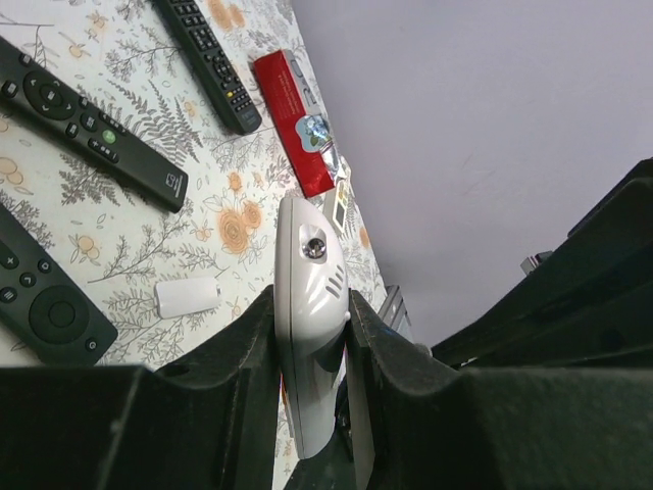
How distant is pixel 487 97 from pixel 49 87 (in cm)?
61.2

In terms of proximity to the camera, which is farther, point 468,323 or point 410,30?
point 468,323

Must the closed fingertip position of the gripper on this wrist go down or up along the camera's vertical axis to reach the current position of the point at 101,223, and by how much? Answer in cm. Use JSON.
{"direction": "up", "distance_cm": 3.5}

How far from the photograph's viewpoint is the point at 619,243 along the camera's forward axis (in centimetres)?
14.1

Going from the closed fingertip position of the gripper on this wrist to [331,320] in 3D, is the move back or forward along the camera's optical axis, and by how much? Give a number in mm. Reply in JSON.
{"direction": "back", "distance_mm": 37}

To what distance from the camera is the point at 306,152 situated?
52.5cm

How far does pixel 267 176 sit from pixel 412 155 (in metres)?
0.34

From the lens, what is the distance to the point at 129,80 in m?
0.32

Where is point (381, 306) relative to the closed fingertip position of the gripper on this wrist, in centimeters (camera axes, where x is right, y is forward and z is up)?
(11.2, 56.2, -8.5)

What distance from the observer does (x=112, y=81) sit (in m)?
0.30

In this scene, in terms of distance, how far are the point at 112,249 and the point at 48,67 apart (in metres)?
0.12

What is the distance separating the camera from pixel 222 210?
382 millimetres

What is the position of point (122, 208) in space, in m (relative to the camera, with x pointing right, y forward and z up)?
(-0.140, 0.284, 0.029)

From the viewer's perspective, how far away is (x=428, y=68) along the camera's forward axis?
2.170ft

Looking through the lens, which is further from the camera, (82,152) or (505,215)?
(505,215)

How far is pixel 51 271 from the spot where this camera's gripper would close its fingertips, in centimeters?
16.1

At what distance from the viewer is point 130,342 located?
265mm

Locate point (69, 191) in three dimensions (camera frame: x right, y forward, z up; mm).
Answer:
(-158, 252, 36)

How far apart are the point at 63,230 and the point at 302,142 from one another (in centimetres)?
33.4

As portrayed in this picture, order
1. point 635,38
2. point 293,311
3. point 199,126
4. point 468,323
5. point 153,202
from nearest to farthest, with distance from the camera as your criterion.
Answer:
1. point 293,311
2. point 153,202
3. point 199,126
4. point 635,38
5. point 468,323

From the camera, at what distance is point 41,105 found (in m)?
0.23

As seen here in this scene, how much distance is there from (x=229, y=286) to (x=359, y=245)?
14.00 inches

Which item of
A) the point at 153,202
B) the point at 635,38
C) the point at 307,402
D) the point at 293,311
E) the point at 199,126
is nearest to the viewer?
the point at 293,311

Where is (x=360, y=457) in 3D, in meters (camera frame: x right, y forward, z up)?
(0.009, 0.086, -0.045)

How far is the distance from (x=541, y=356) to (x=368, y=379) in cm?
11.4

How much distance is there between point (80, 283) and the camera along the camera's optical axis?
24.4 cm

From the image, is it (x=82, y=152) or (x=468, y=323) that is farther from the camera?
(x=468, y=323)
